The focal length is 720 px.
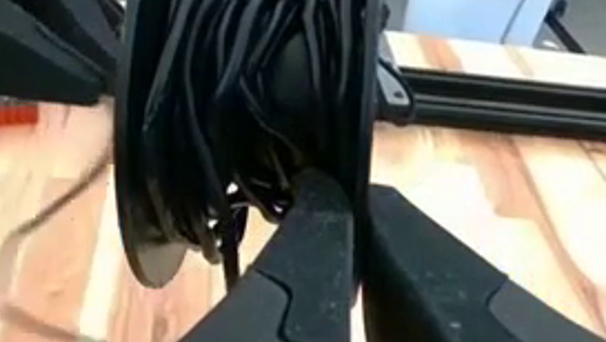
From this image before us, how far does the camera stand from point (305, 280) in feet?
0.242

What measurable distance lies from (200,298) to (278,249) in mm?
407

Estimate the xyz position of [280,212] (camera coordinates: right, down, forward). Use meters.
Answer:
(-0.004, 0.007, 0.124)

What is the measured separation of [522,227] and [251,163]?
1.659 feet

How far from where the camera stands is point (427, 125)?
2.244ft

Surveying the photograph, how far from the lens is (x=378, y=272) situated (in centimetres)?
8.6

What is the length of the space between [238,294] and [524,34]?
196.0cm

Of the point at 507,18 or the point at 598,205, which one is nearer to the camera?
the point at 598,205

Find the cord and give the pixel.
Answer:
(240, 107)

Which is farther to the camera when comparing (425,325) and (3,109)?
(3,109)

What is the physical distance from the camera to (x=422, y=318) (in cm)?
7.3

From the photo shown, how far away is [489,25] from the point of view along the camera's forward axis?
5.894 feet

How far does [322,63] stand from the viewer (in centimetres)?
11.9

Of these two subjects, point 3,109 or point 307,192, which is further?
point 3,109

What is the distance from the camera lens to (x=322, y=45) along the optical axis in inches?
4.70

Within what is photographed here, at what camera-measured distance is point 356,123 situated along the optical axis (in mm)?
115

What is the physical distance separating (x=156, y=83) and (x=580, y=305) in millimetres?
484

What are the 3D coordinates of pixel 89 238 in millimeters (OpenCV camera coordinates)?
(-147, 45, 497)
